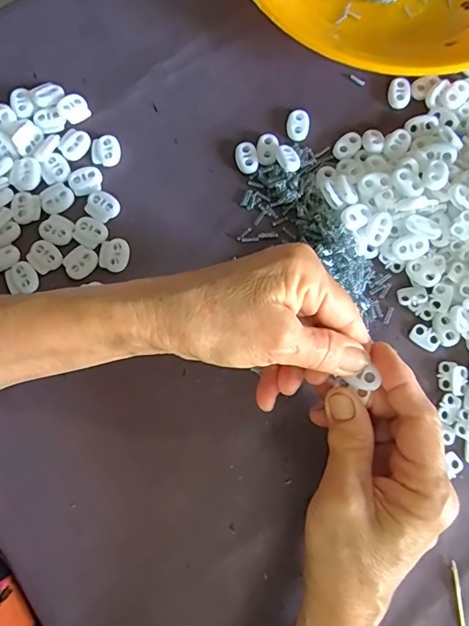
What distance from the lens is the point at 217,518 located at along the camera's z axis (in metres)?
0.28

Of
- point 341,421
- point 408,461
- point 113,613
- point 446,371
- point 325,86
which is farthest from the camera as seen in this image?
point 325,86

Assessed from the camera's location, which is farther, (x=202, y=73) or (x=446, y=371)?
(x=202, y=73)

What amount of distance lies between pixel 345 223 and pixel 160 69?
18.0cm

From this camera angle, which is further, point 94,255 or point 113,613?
point 94,255

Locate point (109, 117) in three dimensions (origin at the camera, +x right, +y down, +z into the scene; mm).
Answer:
(-89, -140, 332)

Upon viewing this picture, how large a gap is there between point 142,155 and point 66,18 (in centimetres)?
12.9

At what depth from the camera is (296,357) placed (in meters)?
0.21

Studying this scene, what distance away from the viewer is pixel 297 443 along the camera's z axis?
28.0cm

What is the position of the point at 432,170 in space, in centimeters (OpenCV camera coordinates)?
(12.5, -9.0, 29.1)

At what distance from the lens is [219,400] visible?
0.956 ft

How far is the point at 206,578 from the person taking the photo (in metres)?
0.27

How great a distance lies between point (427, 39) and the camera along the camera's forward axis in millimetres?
332

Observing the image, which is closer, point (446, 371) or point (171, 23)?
point (446, 371)

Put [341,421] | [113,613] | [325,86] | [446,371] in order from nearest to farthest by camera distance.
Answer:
[341,421] → [113,613] → [446,371] → [325,86]

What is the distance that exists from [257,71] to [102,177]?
0.454 feet

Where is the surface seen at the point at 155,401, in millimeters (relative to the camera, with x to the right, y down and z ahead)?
(-50, 55, 293)

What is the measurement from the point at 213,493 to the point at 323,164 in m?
0.23

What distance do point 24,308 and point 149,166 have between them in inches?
5.85

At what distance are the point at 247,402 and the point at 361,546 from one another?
0.11 meters

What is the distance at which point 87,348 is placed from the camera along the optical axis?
0.754 feet

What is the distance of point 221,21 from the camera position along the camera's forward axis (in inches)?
13.76

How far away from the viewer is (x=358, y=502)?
212 millimetres
